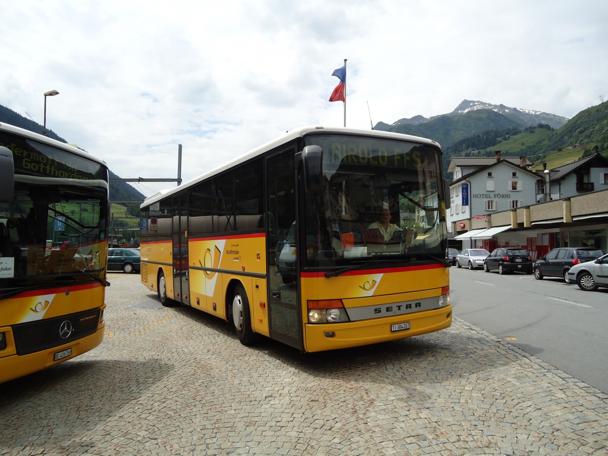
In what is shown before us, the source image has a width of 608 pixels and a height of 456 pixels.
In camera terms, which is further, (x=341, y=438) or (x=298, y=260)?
(x=298, y=260)

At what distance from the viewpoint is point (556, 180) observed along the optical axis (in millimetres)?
61125

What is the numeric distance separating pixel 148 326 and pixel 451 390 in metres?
7.08

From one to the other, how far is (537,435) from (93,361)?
6.03 m

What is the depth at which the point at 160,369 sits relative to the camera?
6.39 meters

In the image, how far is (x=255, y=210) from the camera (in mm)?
7176

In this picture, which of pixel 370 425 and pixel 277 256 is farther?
pixel 277 256

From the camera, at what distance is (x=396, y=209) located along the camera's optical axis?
624 cm

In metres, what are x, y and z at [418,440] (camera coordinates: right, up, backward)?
(0.96, -1.79, -3.87)

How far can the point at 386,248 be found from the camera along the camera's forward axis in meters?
6.10

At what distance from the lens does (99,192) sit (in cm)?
647

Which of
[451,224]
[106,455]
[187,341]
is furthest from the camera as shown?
[451,224]

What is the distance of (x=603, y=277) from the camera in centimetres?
1628

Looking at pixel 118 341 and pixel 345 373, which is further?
pixel 118 341

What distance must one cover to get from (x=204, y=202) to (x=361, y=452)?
266 inches

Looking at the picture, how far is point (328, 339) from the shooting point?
18.7ft

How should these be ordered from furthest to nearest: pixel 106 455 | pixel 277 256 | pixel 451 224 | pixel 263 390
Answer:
pixel 451 224 → pixel 277 256 → pixel 263 390 → pixel 106 455

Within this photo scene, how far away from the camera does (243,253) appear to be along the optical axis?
7621mm

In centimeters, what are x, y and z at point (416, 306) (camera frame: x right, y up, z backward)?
(156, -109, -638)

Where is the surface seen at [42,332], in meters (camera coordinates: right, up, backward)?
(-2.99, -1.20, -5.25)

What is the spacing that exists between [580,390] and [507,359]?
134 cm

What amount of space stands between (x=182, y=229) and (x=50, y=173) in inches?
212

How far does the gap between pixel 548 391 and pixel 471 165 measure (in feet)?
229
